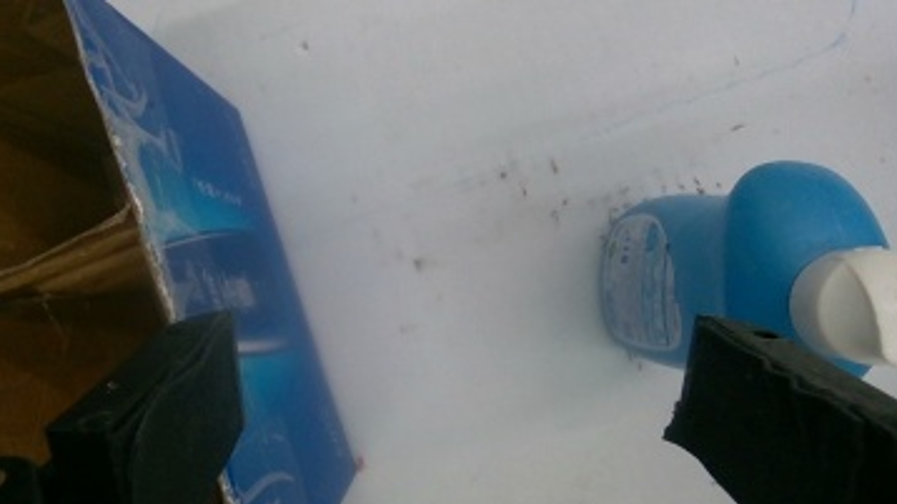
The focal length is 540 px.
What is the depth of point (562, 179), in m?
0.336
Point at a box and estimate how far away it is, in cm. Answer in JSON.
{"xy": [73, 221], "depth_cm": 30.2}
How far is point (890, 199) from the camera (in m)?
0.324
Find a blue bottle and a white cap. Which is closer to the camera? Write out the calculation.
Blue bottle: pixel (767, 257), depth ~ 17.3 cm
White cap: pixel (863, 292), depth ~ 14.5 cm
Depths: 14.5 < 17.3
Closer: white cap
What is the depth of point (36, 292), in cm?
24.8
